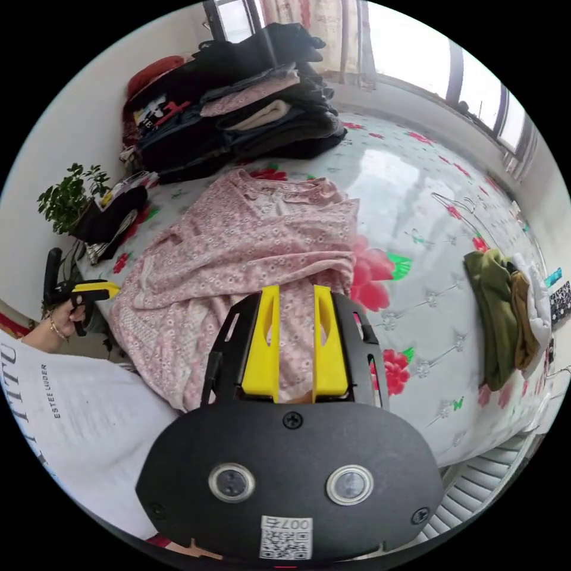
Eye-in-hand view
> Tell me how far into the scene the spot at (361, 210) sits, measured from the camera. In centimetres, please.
34.3
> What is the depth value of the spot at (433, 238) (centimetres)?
30.2
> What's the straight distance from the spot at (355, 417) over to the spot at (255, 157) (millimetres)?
681
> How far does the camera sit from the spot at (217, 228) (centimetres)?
34.4
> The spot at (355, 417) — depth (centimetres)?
4.3
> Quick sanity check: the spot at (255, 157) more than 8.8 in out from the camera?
yes
